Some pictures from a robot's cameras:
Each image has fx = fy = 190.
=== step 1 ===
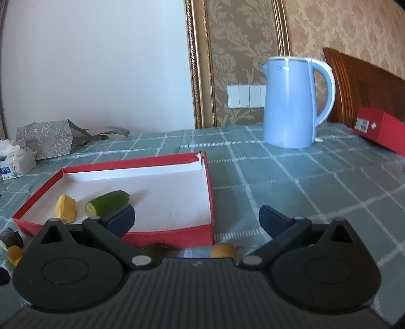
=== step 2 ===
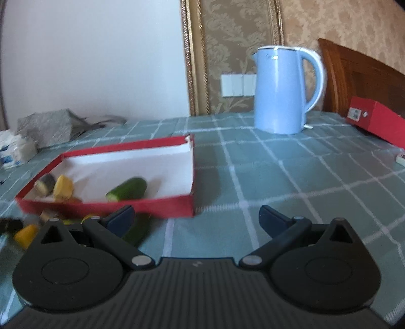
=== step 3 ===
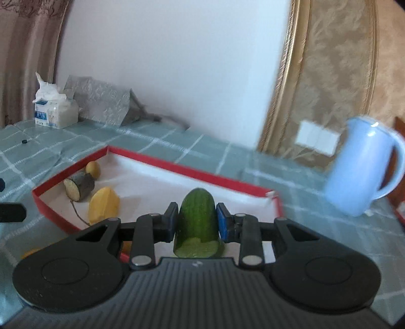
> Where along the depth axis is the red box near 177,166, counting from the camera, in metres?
Around 0.322 meters
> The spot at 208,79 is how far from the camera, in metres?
Around 0.707 meters
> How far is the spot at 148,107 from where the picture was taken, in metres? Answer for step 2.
Around 0.807 meters
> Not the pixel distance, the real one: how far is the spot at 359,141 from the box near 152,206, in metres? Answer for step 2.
Around 0.544 meters
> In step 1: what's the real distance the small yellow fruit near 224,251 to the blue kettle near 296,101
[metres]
Around 0.399 meters
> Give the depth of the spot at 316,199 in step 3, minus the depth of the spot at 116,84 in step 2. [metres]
-0.372 meters
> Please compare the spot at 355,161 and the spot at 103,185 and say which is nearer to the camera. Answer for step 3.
The spot at 103,185
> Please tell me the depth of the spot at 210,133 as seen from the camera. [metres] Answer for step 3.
Around 0.782 meters
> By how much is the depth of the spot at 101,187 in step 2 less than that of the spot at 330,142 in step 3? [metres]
0.296 meters
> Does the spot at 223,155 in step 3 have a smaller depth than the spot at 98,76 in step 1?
Yes
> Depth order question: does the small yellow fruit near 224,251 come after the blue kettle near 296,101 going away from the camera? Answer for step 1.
No
